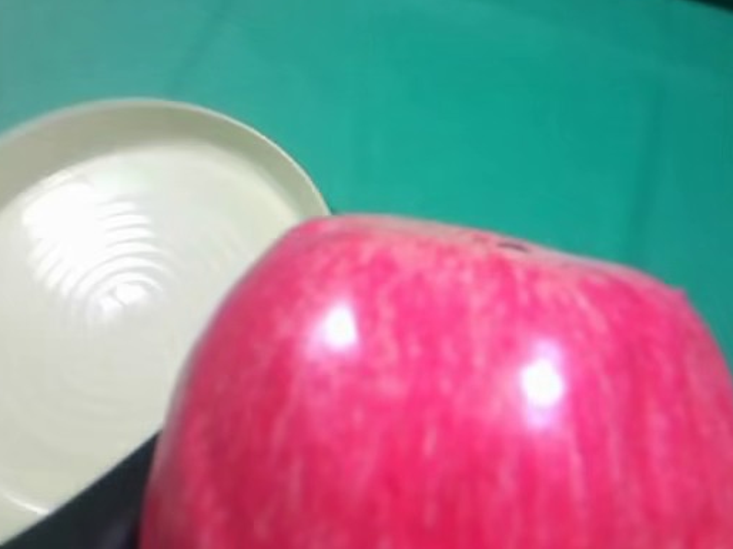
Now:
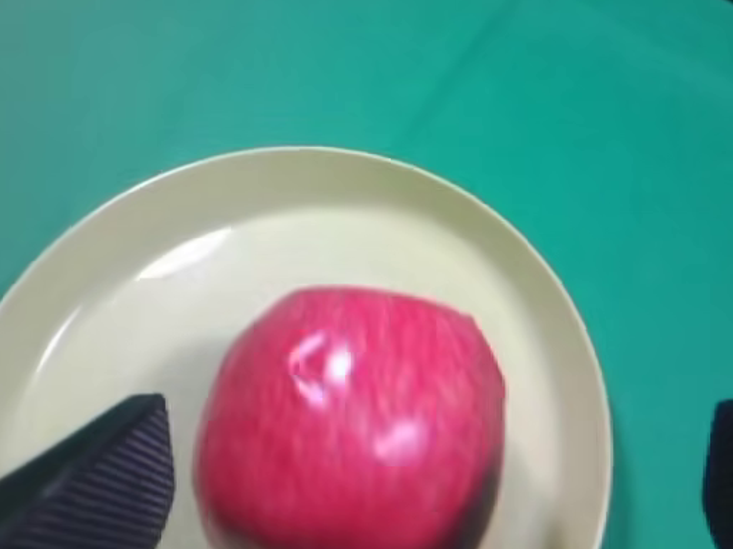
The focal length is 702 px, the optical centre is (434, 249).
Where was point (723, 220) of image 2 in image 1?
[449, 111]
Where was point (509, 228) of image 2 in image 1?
[270, 145]
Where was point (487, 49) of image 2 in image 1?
[257, 19]
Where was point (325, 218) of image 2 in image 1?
[138, 169]
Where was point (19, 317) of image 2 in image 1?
out of view
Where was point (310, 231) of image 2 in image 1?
[127, 180]
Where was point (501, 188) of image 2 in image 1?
[276, 122]
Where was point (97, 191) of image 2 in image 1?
out of view
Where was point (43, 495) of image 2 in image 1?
on the gripper
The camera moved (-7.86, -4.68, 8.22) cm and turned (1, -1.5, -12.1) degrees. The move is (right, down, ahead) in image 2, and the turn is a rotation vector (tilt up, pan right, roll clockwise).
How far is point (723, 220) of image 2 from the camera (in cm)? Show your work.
In image 1: (449, 111)
Lens distortion: small
With the camera's turn undone = (449, 111) rotated by (-1, 1.5, 12.1) degrees = (494, 132)
Parallax in x = 494 - 723 = -229 px
Pixels from centre = 494 - 434 = 60 px
Depth = (focal length × move right - pixels from centre × move ahead) / parallax = (702 × (-7.86) - 60 × 8.22) / (-229) = (-5517.72 - 493.2) / (-229) = -6010.92 / (-229) = 26.2 cm
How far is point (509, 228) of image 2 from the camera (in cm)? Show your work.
In image 1: (270, 145)
Lens distortion: small
With the camera's turn undone = (270, 145) rotated by (-1, 1.5, 12.1) degrees = (313, 128)
Parallax in x = 313 - 509 = -196 px
Pixels from centre = 313 - 434 = -121 px
Depth = (focal length × move right - pixels from centre × move ahead) / parallax = (702 × (-7.86) - (-121) × 8.22) / (-196) = (-5517.72 - (-994.62)) / (-196) = -4523.1 / (-196) = 23.1 cm
